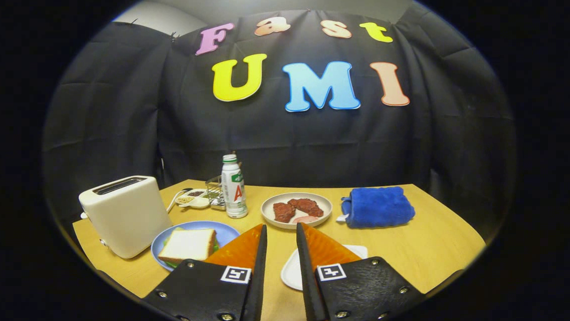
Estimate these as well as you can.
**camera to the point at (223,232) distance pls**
roughly 33.4 cm

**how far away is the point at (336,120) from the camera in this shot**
roughly 69.1 cm

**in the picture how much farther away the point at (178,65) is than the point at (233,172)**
roughly 28.2 cm

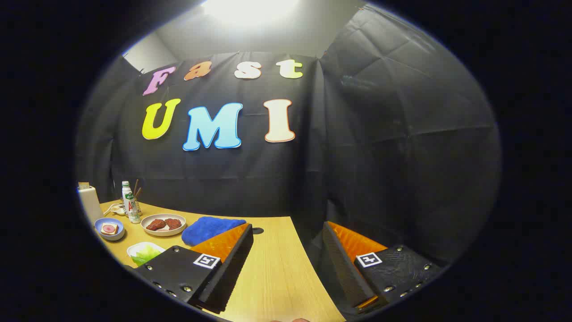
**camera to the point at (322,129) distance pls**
roughly 62.7 cm

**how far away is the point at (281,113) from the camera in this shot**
roughly 64.9 cm

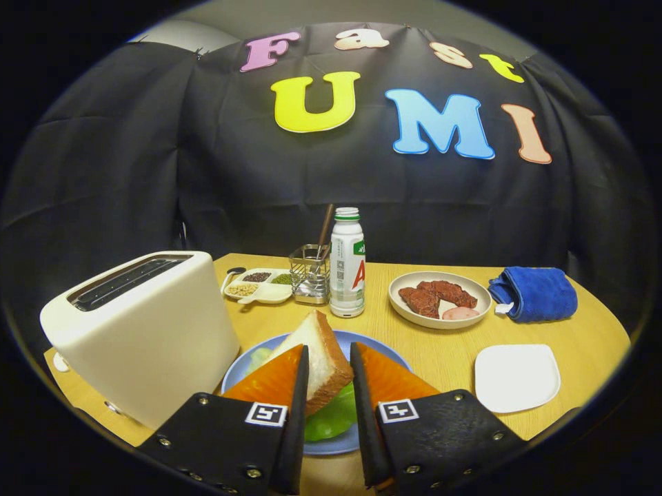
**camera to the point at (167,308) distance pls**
roughly 14.4 cm

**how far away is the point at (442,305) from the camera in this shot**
roughly 38.3 cm

